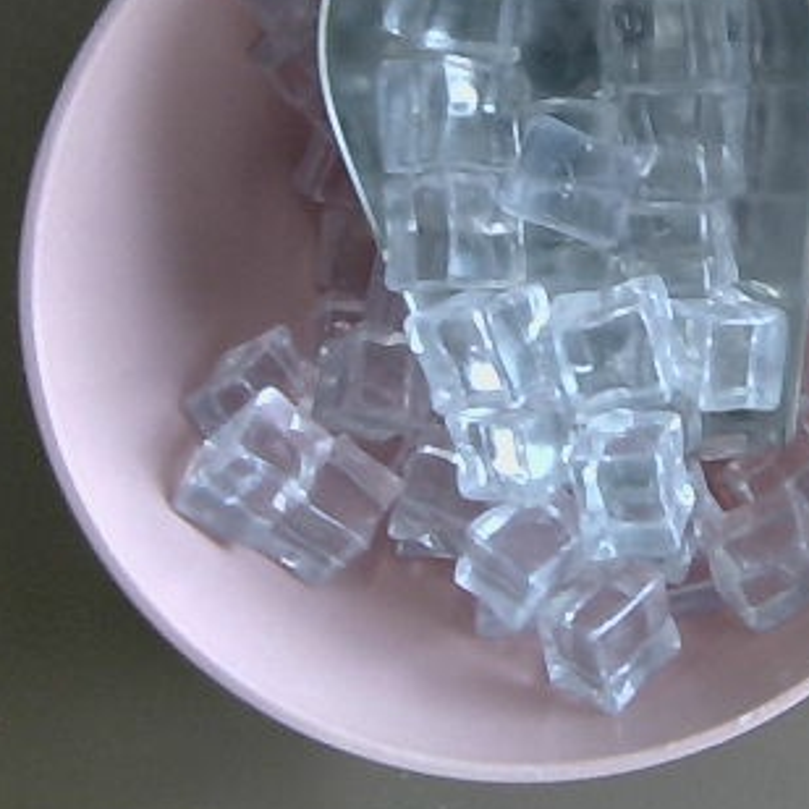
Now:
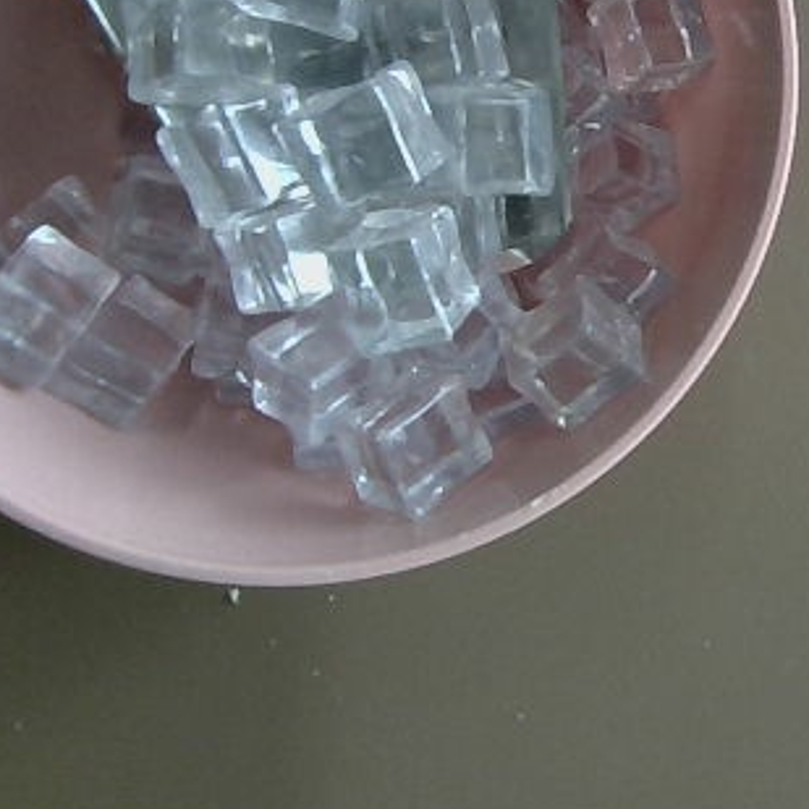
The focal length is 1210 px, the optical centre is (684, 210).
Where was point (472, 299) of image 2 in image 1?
[689, 502]
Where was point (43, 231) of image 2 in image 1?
[268, 393]
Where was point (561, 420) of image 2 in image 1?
[750, 620]
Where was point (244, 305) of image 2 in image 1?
[465, 489]
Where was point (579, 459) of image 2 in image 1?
[782, 674]
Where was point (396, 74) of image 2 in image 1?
[649, 288]
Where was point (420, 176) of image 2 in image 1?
[659, 387]
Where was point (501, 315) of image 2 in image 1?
[704, 512]
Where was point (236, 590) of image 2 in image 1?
hidden
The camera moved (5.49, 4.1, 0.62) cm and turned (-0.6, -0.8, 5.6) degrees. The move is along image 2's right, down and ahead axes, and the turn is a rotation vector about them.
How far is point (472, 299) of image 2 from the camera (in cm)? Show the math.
Match in image 1: (689, 502)
Lens distortion: small
With the camera's turn undone = (689, 502) rotated by (0.6, 0.8, -5.6) degrees = (734, 486)
Disparity in x = 734 − 472 = 262 px
Pixels from centre = 734 − 684 = 50 px
Depth = (focal length × move right − pixels from centre × move ahead) / disparity = (1210 × 5.49 − 50 × 0.62) / 262 = (6642.9 − 31) / 262 = 6611.9 / 262 = 25.2 cm
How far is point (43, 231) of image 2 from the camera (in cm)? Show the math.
Match in image 1: (268, 393)
Lens distortion: small
With the camera's turn undone = (268, 393) rotated by (0.6, 0.8, -5.6) degrees = (307, 418)
Disparity in x = 307 − 43 = 264 px
Pixels from centre = 307 − 684 = -377 px
Depth = (focal length × move right − pixels from centre × move ahead) / disparity = (1210 × 5.49 − (-377) × 0.62) / 264 = (6642.9 − (-233.74)) / 264 = 6876.64 / 264 = 26.0 cm
